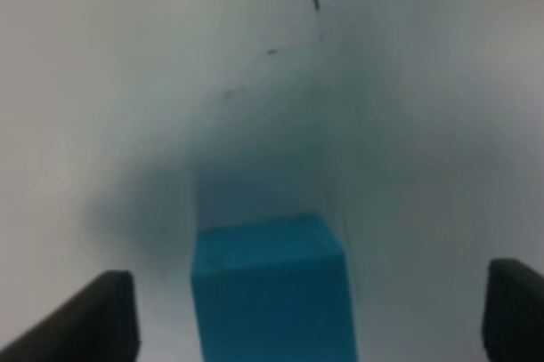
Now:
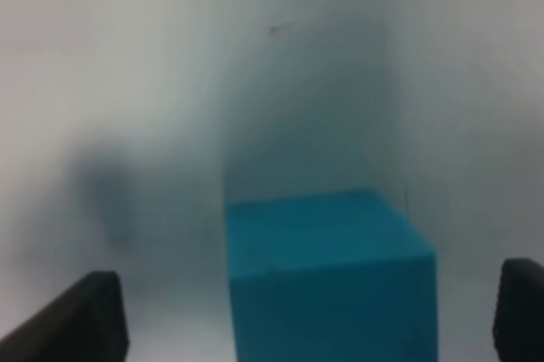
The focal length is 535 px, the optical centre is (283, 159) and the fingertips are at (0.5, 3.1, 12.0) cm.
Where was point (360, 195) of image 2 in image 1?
[306, 220]
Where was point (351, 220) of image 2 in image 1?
[292, 236]
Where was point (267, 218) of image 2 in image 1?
[229, 237]
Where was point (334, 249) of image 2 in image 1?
[273, 255]
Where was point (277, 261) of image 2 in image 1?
[229, 264]
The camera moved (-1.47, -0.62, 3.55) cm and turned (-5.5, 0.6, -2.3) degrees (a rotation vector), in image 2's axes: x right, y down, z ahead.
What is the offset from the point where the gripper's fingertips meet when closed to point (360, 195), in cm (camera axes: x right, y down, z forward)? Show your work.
In image 1: (306, 220)
Lens distortion: small
With the camera's turn undone = (306, 220) rotated by (5.5, -0.6, 2.3) degrees = (299, 169)
Shift in x = 299 - 360 = -61 px
Pixels from centre = 299 - 283 = 16 px
Depth = (focal length * move right - pixels from centre * move ahead) / shift = (535 * (-1.47) - 16 * 3.55) / (-61) = (-786.45 - 56.8) / (-61) = -843.25 / (-61) = 13.8 cm
Right of the camera = (x - centre x) * depth / focal length = (360 - 283) * 13.8 / 535 = 2.0 cm
Down from the camera = (y - centre y) * depth / focal length = (195 - 159) * 13.8 / 535 = 0.9 cm
From the fingertips = (right, down, depth) - fingertips = (2.0, 0.9, 13.8) - (0.5, 3.1, 12.0) = (1.5, -2.2, 1.8) cm
Is that point where the fingertips would close? no
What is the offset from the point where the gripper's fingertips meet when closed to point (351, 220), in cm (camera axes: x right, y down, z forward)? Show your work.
In image 1: (292, 236)
Lens distortion: small
With the camera's turn undone = (292, 236) rotated by (5.5, -0.6, 2.3) degrees = (284, 184)
Shift in x = 284 - 351 = -67 px
Pixels from centre = 284 - 283 = 1 px
Depth = (focal length * move right - pixels from centre * move ahead) / shift = (535 * (-1.47) - 1 * 3.55) / (-67) = (-786.45 - 3.55) / (-67) = -790 / (-67) = 11.8 cm
Right of the camera = (x - centre x) * depth / focal length = (351 - 283) * 11.8 / 535 = 1.5 cm
Down from the camera = (y - centre y) * depth / focal length = (220 - 159) * 11.8 / 535 = 1.3 cm
From the fingertips = (right, down, depth) - fingertips = (1.5, 1.3, 11.8) - (0.5, 3.1, 12.0) = (1.0, -1.8, -0.2) cm
Is that point where the fingertips would close? maybe
